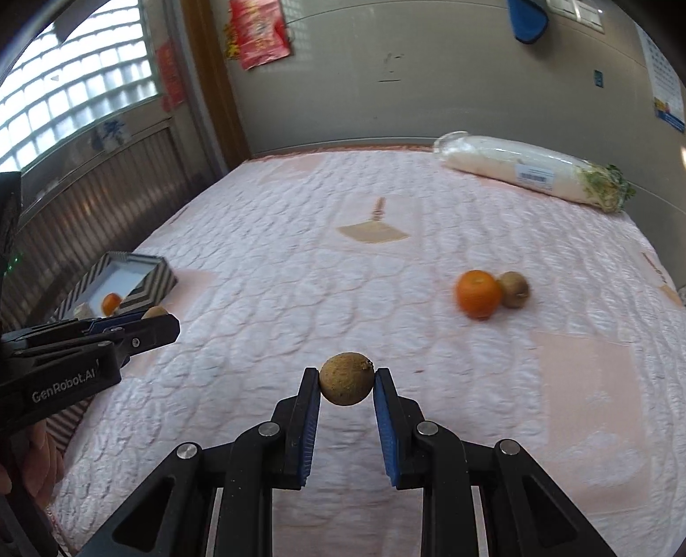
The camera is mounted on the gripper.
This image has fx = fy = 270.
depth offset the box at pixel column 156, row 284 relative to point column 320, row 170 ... -216 mm
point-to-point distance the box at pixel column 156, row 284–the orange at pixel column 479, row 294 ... 302 mm
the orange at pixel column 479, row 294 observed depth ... 165 mm
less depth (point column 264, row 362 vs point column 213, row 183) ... Point column 264, row 362
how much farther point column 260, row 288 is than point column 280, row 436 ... 171 mm
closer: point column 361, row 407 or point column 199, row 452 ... Point column 199, row 452
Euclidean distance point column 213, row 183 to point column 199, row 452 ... 835 mm
